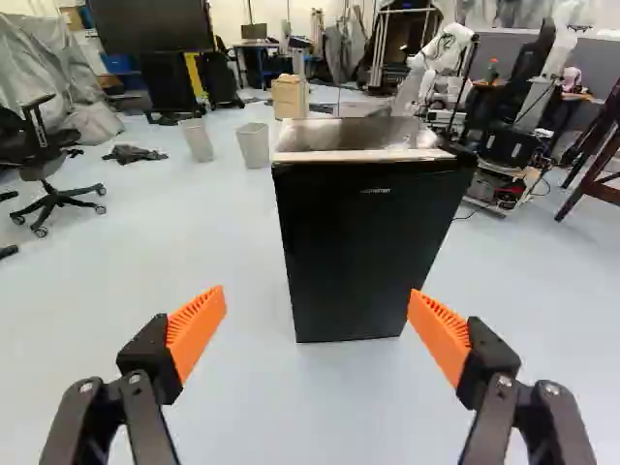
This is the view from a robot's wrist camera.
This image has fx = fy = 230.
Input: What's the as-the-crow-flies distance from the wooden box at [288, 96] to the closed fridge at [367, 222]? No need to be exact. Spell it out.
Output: Three hundred thirty-eight centimetres
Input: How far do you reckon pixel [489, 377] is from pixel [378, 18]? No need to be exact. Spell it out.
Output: Five hundred ninety-four centimetres
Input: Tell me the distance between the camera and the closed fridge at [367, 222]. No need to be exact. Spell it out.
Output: Sixty centimetres
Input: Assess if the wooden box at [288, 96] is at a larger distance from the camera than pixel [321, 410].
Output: Yes
